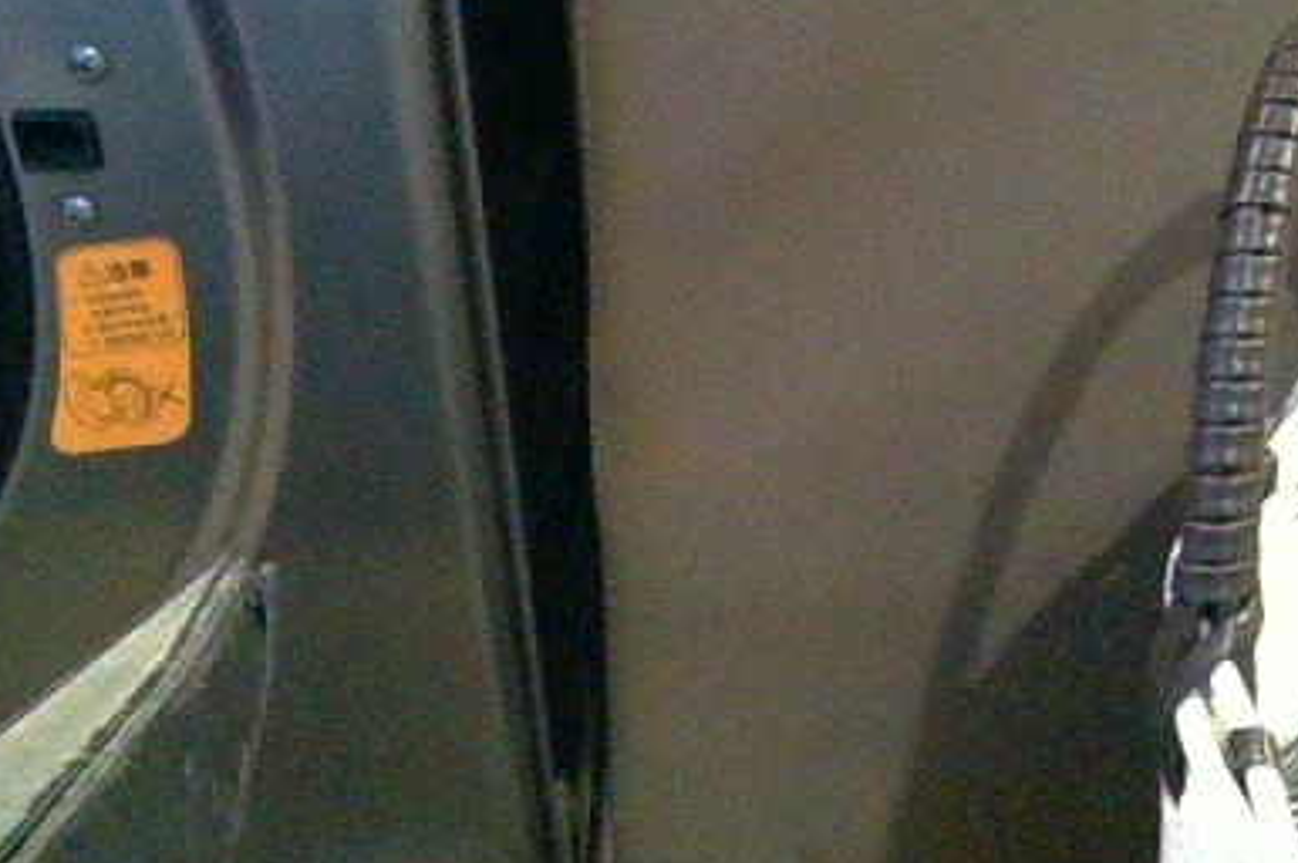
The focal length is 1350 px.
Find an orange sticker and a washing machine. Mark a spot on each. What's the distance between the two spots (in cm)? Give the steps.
Orange sticker: at (119, 291), depth ~ 32.6 cm
Washing machine: at (45, 271), depth ~ 32.5 cm
Difference across the image ~ 1.8 cm
Depth difference = 32.6 - 32.5 = 0.1 cm
Straight-line distance = sqrt(difference across the image**2 + depth difference**2) = sqrt(1.8**2 + 0.1**2) = 1.8 cm
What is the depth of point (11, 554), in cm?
37.1
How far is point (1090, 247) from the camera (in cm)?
33.1
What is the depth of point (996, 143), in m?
0.318
